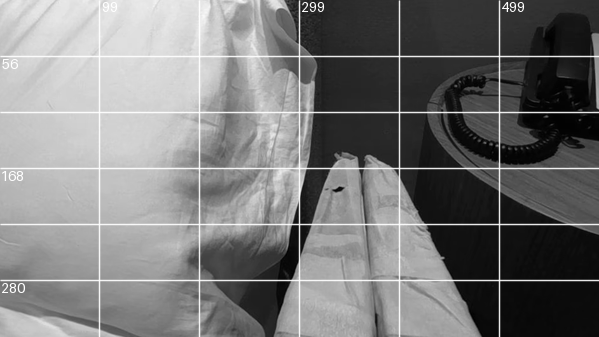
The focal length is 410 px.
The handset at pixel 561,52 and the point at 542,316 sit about 11 inches from each other.
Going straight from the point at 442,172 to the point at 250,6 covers 10 inches.
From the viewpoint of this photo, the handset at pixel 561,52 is 17 inches away.
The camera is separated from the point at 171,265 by 11 inches.
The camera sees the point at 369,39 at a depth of 28 inches.
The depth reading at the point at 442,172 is 16 inches.
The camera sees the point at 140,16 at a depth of 16 inches.
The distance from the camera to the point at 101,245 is 10 inches.
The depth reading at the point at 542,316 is 14 inches.
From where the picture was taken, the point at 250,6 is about 17 inches away.
